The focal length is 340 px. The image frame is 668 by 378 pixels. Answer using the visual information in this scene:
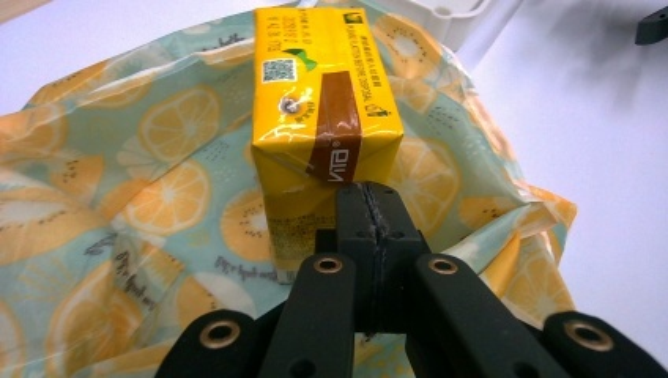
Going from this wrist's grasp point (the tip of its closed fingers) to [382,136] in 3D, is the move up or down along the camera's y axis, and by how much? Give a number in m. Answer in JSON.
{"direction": "up", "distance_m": 0.021}

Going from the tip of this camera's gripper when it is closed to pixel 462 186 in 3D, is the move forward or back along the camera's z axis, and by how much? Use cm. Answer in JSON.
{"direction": "forward", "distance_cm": 2.1}

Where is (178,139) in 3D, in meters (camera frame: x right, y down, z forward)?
(-0.082, -0.026, 0.180)

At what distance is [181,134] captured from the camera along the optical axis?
0.587ft

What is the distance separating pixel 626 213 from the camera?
0.214m

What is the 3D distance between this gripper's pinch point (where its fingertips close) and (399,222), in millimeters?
33

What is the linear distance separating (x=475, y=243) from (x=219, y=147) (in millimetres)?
160

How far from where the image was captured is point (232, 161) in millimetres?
205

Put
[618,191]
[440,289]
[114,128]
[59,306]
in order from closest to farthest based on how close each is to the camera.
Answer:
[440,289]
[59,306]
[114,128]
[618,191]

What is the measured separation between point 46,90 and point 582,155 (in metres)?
0.319

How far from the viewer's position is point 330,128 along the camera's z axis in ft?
0.291

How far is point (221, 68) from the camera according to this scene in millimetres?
161

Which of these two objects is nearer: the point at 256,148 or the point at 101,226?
the point at 256,148

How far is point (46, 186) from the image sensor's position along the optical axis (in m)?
0.147

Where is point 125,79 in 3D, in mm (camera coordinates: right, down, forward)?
(-96, -50, 156)

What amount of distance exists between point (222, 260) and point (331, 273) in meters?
0.122

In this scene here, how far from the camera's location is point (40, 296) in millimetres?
109

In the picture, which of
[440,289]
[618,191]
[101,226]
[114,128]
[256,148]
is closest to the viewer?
[440,289]

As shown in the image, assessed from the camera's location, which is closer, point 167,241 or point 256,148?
point 256,148

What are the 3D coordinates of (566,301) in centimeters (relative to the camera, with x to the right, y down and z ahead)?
(8.5, 4.1, 12.4)

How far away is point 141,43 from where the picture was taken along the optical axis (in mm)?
267

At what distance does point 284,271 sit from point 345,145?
0.297 feet

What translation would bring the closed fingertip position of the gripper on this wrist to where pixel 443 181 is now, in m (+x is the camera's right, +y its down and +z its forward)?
(0.036, -0.010, 0.030)

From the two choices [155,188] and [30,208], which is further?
[155,188]

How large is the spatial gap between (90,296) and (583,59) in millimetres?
386

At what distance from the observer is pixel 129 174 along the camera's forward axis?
185 mm
